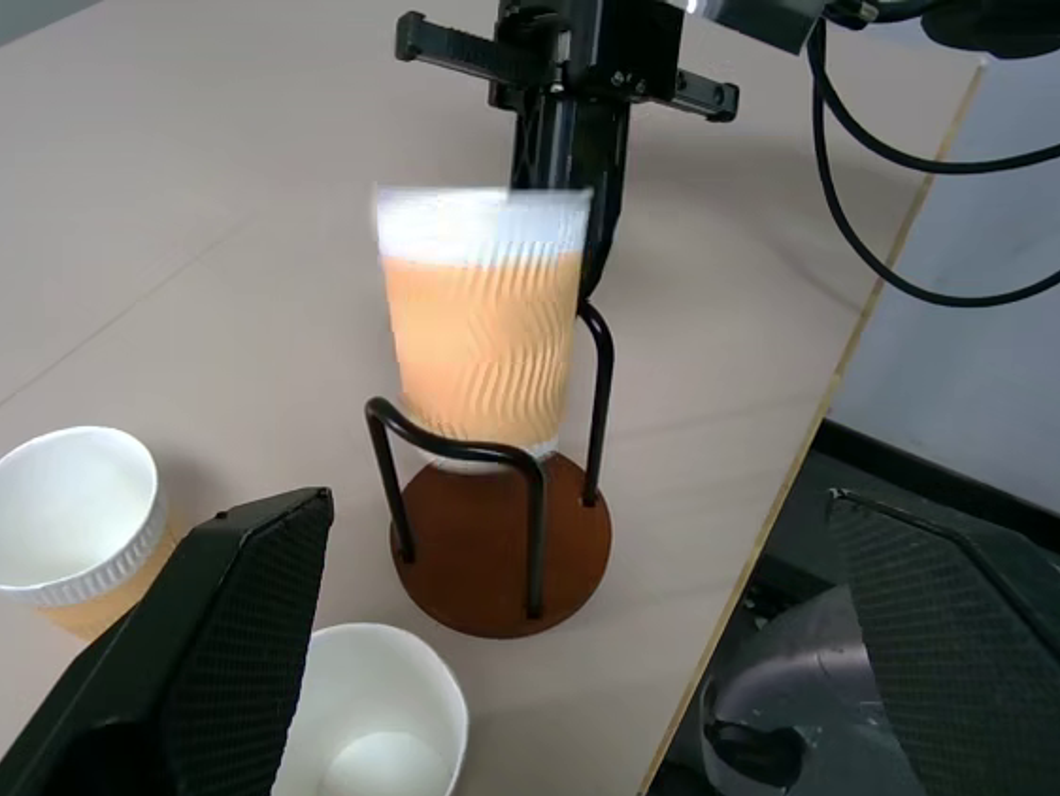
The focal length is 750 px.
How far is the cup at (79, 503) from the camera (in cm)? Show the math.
True size ≈ 7.4 cm
Edges: (25, 603), (119, 430)
Apparent size = sqrt((119 - 25)^2 + (603 - 430)^2) = 197 px
Distance from the camera = focal length * true size / apparent size = 750 * 7.4 / 197 = 28.2 cm
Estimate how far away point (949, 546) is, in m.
0.077
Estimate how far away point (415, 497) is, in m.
0.369
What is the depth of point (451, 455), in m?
0.256
